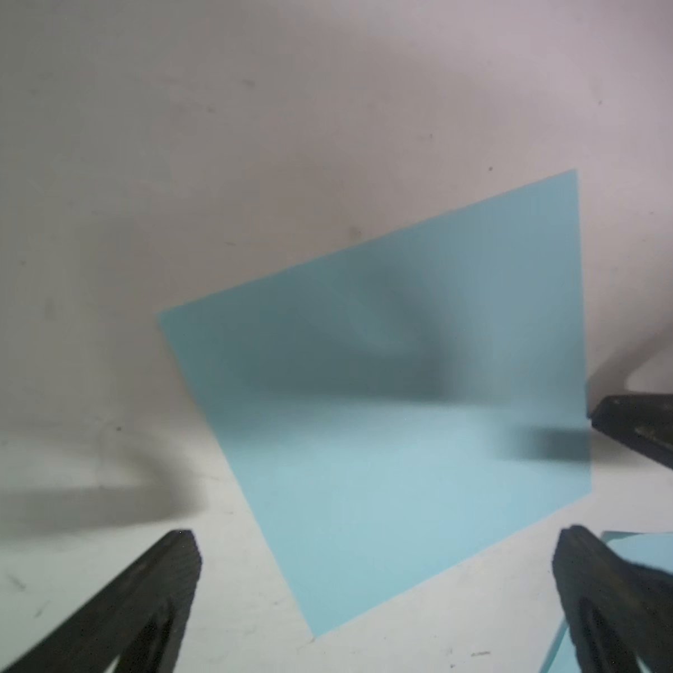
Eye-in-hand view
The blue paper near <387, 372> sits 4 centimeters from the gripper's fingertips.
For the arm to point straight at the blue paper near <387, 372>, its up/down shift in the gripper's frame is 3 centimeters up.
